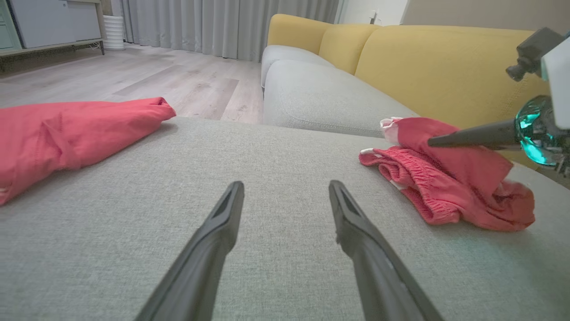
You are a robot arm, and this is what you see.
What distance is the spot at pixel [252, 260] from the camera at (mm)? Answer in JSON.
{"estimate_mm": 167}
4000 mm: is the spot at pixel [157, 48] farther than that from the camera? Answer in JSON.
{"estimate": false}
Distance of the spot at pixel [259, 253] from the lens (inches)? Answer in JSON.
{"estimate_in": 6.8}
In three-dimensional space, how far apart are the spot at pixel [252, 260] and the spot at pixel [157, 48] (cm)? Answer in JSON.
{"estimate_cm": 381.4}
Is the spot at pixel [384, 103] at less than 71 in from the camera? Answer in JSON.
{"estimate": true}
